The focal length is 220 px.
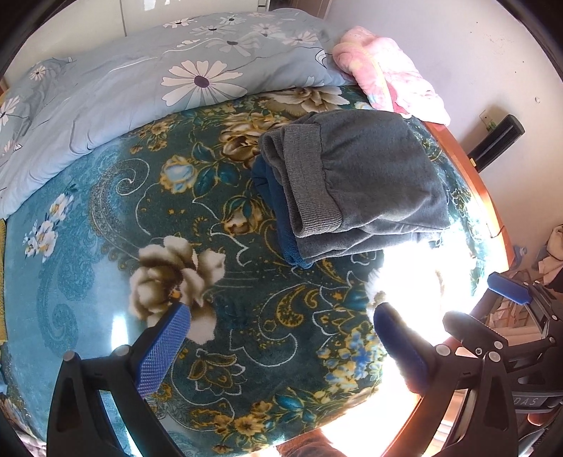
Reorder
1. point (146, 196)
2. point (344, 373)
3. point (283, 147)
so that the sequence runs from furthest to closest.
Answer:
point (146, 196) → point (344, 373) → point (283, 147)

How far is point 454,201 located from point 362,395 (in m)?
0.481

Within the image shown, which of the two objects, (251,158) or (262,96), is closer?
(251,158)

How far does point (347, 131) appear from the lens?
0.755 ft

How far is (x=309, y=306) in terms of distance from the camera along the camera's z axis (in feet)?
0.967

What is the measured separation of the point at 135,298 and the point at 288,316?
23.3 cm

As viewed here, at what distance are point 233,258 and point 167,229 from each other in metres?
0.120

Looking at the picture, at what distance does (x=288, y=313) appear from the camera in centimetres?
28.7

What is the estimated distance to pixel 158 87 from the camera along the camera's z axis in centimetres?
36.8

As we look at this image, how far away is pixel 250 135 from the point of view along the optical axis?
1.325 ft

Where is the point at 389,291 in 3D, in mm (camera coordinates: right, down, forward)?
(179, 102, 317)

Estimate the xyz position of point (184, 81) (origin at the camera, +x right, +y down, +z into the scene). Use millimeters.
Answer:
(-220, -342, 380)

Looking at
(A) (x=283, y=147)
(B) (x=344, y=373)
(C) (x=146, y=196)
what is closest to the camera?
(A) (x=283, y=147)

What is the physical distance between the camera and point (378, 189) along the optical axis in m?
0.249

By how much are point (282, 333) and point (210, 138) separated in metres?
0.372

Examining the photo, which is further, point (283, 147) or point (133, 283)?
point (133, 283)

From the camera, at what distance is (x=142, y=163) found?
1.163 ft

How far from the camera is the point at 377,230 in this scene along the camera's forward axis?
0.237m

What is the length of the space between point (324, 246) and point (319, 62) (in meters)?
0.526

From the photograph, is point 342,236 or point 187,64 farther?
point 187,64

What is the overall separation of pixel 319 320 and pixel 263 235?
0.151 m

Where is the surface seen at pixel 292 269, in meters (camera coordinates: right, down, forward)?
(0.016, 0.059, 0.310)

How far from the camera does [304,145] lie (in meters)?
0.220
